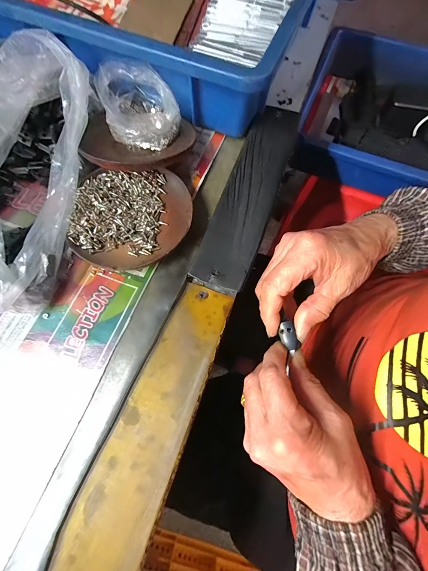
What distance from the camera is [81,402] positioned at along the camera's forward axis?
0.659ft

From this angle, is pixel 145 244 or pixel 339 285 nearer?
pixel 339 285

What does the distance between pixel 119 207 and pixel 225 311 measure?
0.449 feet

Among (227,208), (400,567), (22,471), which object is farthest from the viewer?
(227,208)

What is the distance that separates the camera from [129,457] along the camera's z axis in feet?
0.63

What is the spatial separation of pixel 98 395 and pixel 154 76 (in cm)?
29.6

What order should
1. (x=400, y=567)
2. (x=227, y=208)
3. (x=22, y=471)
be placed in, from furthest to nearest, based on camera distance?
(x=227, y=208), (x=22, y=471), (x=400, y=567)

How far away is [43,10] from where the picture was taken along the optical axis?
24.2cm

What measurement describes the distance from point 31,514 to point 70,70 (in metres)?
0.36

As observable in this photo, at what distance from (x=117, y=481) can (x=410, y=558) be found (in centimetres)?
19.2

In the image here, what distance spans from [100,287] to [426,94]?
0.64 meters

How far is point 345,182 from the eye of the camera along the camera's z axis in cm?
43.8

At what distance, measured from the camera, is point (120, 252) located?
0.770 ft

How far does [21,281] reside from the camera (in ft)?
0.67

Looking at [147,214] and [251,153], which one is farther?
[251,153]

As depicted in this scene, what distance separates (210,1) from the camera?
0.31m

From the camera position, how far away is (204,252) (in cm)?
23.9

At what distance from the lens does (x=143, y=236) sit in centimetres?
24.1

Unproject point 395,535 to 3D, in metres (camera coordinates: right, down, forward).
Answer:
(0.119, 0.164, 0.173)

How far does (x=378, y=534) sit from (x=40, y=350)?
0.27 m

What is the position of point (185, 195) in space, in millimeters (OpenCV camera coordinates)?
(-27, -85, 250)

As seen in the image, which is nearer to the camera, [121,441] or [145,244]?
[121,441]

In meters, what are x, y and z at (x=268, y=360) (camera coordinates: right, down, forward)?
(0.040, 0.055, 0.195)
